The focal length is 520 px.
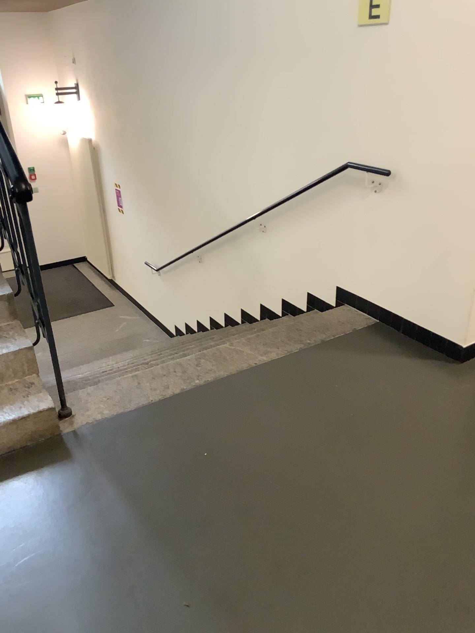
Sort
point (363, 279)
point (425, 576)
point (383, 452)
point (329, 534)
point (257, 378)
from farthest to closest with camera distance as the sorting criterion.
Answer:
point (363, 279), point (257, 378), point (383, 452), point (329, 534), point (425, 576)

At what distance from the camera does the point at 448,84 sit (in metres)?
2.38

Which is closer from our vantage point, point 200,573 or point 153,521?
point 200,573

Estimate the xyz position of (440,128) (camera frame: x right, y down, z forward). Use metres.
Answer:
(0.96, -0.85, 2.47)

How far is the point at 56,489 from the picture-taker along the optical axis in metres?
1.98

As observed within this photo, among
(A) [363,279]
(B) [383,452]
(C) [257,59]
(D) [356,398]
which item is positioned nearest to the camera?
(B) [383,452]

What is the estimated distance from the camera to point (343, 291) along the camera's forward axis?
340cm

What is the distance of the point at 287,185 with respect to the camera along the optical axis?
142 inches

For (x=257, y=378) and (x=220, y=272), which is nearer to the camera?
(x=257, y=378)

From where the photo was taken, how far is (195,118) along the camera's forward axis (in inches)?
176

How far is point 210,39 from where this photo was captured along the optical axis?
4.00 m

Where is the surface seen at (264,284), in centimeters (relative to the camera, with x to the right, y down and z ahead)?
(23, -20, 418)

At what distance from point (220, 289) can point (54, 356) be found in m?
2.57

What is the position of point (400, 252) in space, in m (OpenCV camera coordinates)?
(0.91, -0.32, 2.89)

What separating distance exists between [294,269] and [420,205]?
1255 millimetres

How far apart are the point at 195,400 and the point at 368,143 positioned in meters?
1.68

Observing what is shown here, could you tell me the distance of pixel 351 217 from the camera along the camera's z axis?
3162 mm

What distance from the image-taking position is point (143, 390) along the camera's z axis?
2.56 metres

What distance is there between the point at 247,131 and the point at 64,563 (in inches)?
122

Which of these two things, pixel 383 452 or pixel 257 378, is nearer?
pixel 383 452

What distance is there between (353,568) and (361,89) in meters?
2.35

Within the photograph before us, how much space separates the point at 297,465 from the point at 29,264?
1599 millimetres

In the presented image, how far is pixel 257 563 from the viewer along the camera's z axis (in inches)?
66.0
